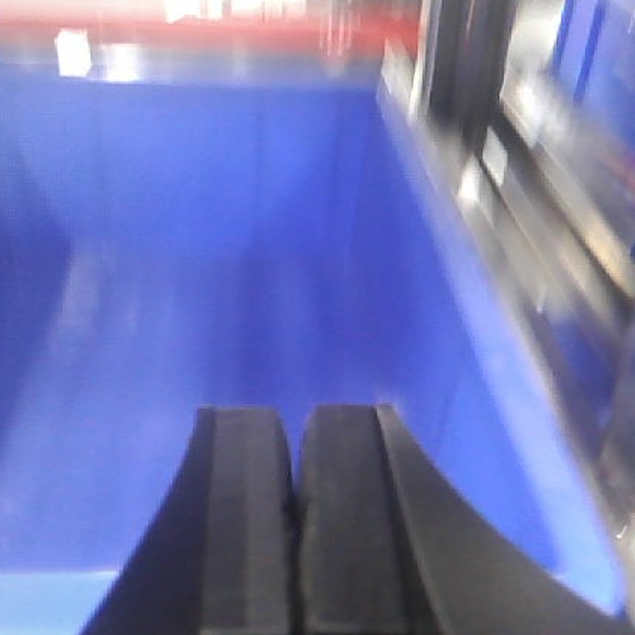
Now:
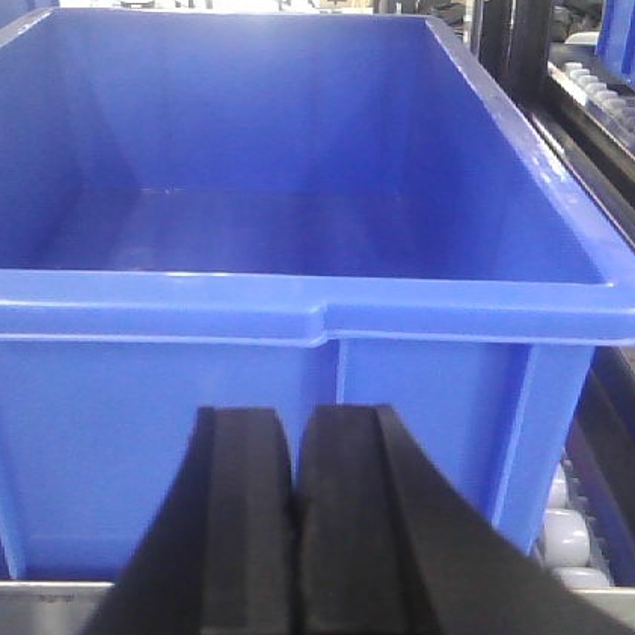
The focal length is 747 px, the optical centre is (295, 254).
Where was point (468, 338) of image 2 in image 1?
hidden
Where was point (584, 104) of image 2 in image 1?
[535, 145]
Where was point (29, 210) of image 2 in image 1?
out of view
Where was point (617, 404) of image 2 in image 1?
hidden
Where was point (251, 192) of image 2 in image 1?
[194, 258]
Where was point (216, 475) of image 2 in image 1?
on the gripper
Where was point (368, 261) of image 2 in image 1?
[315, 351]
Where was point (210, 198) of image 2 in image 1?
[150, 266]
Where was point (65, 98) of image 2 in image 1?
out of view
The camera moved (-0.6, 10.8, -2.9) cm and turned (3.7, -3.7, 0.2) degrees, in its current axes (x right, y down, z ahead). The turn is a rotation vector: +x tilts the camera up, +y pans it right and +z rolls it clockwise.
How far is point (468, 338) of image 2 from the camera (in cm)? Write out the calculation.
In image 1: hidden, so can't triangulate
Depth ≈ 26.4 cm
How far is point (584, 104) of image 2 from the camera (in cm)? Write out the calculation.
In image 1: (535, 145)
Lens distortion: small
Without the rotation = (535, 145) rotated by (-3.7, 3.7, -0.2) degrees = (587, 191)
Parallax in y = 191 − 104 = 87 px
Pixels from centre = 191 − 254 = -63 px
Depth = (focal length × move down − pixels from centre × move ahead) / parallax = (747 × 10.8 − (-63) × (-2.9)) / 87 = (8067.6 − 182.7) / 87 = 7884.9 / 87 = 90.6 cm
